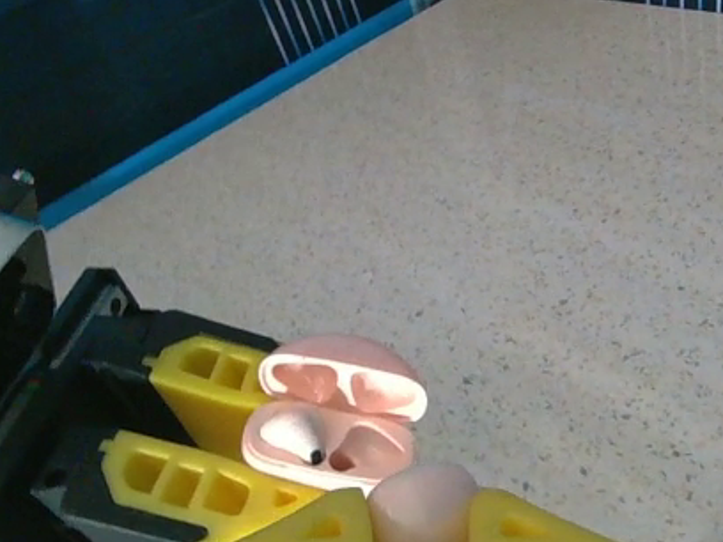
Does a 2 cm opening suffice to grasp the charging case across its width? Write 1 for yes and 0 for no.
0
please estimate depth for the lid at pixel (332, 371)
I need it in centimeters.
~19.0 cm
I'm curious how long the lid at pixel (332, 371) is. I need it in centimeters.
~4.3 cm
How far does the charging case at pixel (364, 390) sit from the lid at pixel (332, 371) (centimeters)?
~1.1 cm
